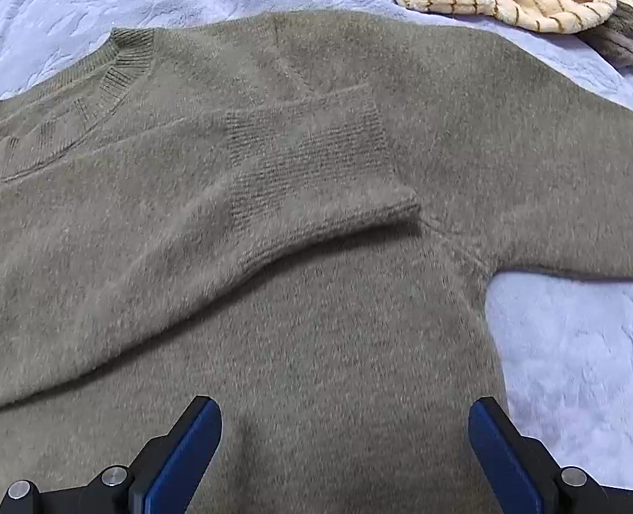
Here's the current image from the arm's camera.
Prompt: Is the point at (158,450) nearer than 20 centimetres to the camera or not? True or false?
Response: True.

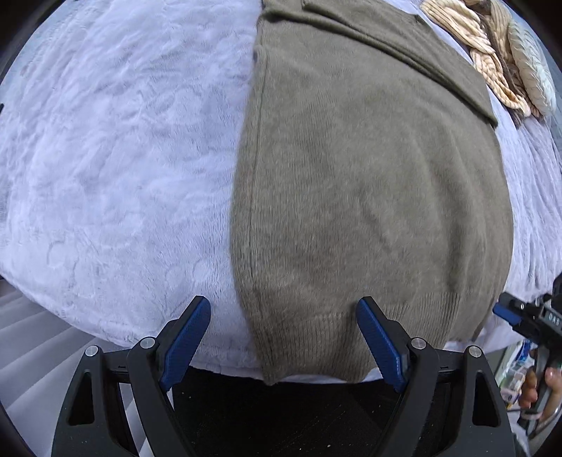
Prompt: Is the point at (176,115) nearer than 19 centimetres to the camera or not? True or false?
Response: True.

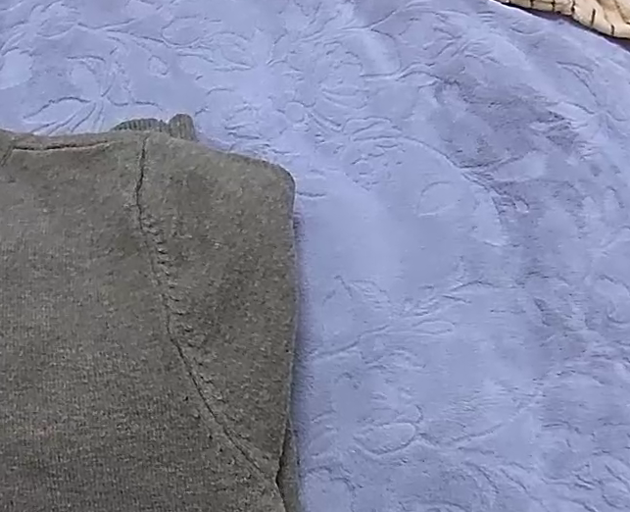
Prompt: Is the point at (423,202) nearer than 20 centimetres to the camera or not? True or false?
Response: False.

